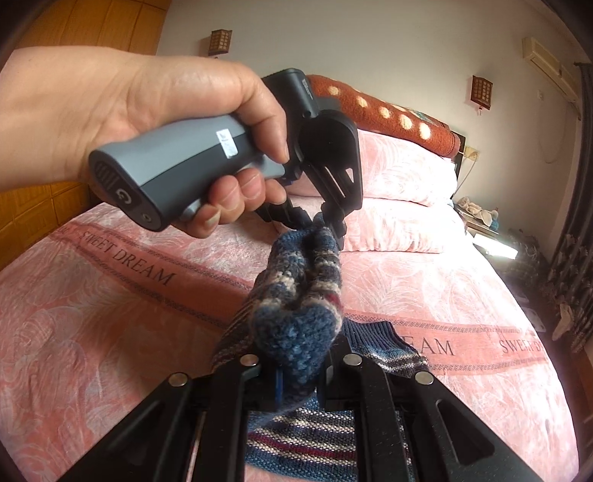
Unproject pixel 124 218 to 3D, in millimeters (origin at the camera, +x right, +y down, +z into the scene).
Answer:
(-593, -87, 648)

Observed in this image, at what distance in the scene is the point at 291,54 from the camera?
1430mm

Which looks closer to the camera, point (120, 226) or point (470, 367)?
point (470, 367)

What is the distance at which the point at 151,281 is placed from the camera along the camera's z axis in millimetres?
429

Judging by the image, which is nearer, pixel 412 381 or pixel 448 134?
pixel 412 381

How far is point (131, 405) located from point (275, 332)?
31.0 centimetres

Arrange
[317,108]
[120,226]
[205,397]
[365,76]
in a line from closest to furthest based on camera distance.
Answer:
[205,397] < [317,108] < [120,226] < [365,76]

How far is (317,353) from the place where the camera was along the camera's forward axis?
8.1 cm

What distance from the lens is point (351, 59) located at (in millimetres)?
1399

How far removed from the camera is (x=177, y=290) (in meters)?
0.43

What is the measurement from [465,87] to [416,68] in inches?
18.32

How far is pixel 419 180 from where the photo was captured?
60.5 cm

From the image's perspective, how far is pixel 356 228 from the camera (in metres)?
0.60

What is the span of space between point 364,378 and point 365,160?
54.0cm

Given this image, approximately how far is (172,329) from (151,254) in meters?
0.26

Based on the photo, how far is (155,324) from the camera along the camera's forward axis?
1.106ft

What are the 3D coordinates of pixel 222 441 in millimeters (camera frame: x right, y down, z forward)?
(-19, 50, 40)

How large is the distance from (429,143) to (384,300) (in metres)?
0.49

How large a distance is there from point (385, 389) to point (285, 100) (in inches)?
8.53

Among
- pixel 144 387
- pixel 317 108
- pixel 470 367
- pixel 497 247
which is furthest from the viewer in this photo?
pixel 497 247

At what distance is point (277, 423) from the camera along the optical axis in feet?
0.74

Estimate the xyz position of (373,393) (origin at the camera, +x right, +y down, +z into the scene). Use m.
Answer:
(0.024, 0.046, 0.058)

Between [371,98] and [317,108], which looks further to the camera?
[371,98]
